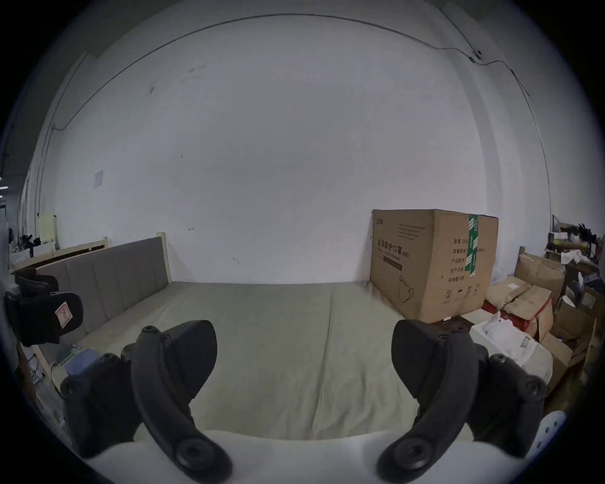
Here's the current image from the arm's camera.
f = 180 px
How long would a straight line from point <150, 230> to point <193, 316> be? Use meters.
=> 0.905 m
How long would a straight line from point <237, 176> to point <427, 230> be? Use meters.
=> 1.097 m
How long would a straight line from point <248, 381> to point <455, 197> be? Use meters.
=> 1.744 m
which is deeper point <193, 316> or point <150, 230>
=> point <150, 230>
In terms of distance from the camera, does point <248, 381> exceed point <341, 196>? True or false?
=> false
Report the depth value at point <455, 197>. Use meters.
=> 1.087 m
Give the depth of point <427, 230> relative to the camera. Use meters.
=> 0.589 m
